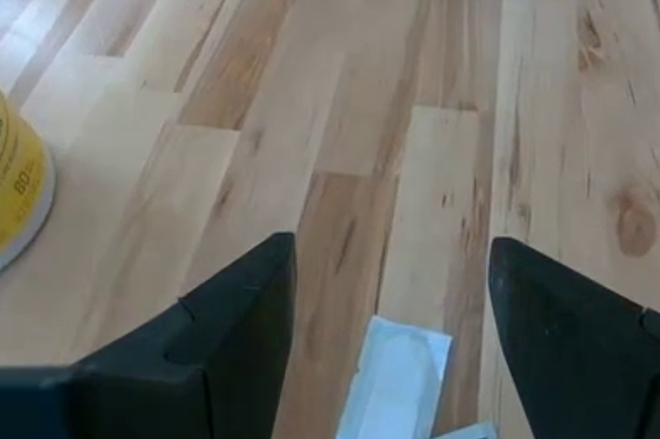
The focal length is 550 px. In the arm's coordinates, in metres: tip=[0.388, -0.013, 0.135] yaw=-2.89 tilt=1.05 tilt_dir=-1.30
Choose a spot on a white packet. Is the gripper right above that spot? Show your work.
White packet: at (390, 380)
Going straight down, the gripper lands at: (395, 437)
Gap right in the picture ≈ -0.001 m
Gap up in the picture ≈ 0.021 m
Picture right, in the arm's axes = (cos(yaw), sin(yaw)) = (cos(-2.89), sin(-2.89)) = (-0.969, -0.249)
Picture up, in the arm's axes = (-sin(yaw), cos(yaw)) = (0.249, -0.969)
Move = gap right * picture right + gap up * picture up = -0.001 * (-0.969, -0.249) + 0.021 * (0.249, -0.969) = (0.006, -0.020) m
Target = tip + move = (0.388, -0.013) + (0.006, -0.020) = (0.394, -0.033) m
Distance to move = sqrt(0.006^2 + (-0.020)^2) = 0.021 m
Lined up (within 0.02 m)? 0.021 >= 0.02, so no
